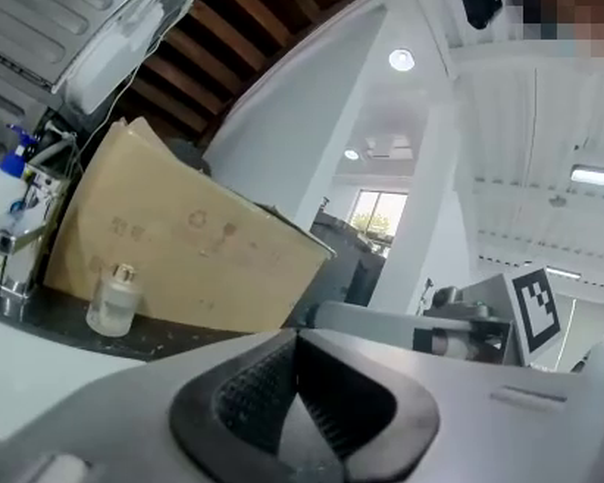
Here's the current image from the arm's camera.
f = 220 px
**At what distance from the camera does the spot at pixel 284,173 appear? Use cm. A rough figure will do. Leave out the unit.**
97

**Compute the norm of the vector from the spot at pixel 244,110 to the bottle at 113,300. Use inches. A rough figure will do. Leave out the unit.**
81

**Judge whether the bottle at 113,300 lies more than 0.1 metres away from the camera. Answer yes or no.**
yes

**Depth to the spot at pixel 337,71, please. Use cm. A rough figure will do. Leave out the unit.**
101

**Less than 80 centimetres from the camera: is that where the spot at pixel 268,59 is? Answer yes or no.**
no

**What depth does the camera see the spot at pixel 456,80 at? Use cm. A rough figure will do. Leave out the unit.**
137

